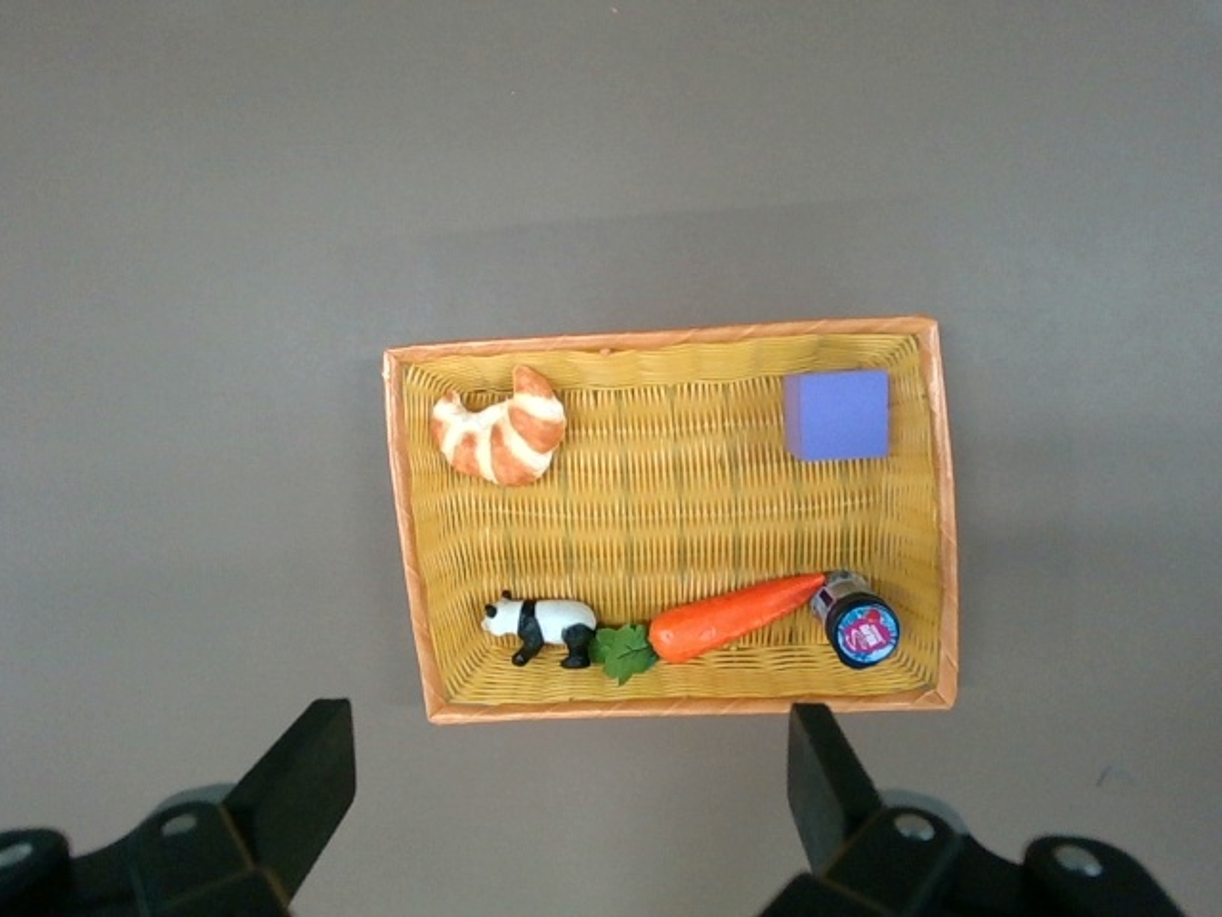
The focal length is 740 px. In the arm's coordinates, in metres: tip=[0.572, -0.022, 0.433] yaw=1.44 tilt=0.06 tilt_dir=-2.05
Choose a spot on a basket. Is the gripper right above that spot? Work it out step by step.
Basket: at (673, 501)
Where the gripper would land: (637, 508)
Error right in the image ≈ 0.028 m
Error up in the image ≈ 0.005 m
Image right, in the arm's axes = (cos(yaw), sin(yaw)) = (cos(1.44), sin(1.44)) = (0.130, 0.991)
Image up, in the arm's axes = (-sin(yaw), cos(yaw)) = (-0.991, 0.130)
Move = error right · image right + error up · image up = 0.028 · (0.130, 0.991) + 0.005 · (-0.991, 0.130) = (-0.001, 0.028) m
Goal = tip + move = (0.572, -0.022) + (-0.001, 0.028) = (0.571, 0.006) m
Distance to move = √((-0.001)² + 0.028²) = 0.028 m
Lined up (within 0.02 m)? 0.028 ≥ 0.02, so no
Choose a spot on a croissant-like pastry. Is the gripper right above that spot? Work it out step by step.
Croissant-like pastry: at (503, 444)
Where the gripper would land: (637, 508)
Error right in the image ≈ -0.097 m
Error up in the image ≈ 0.055 m
Image right, in the arm's axes = (cos(yaw), sin(yaw)) = (cos(1.44), sin(1.44)) = (0.130, 0.991)
Image up, in the arm's axes = (-sin(yaw), cos(yaw)) = (-0.991, 0.130)
Move = error right · image right + error up · image up = -0.097 · (0.130, 0.991) + 0.055 · (-0.991, 0.130) = (-0.067, -0.089) m
Goal = tip + move = (0.572, -0.022) + (-0.067, -0.089) = (0.505, -0.111) m
Distance to move = √((-0.067)² + (-0.089)²) = 0.111 m
Lined up (within 0.02 m)? 0.111 ≥ 0.02, so no
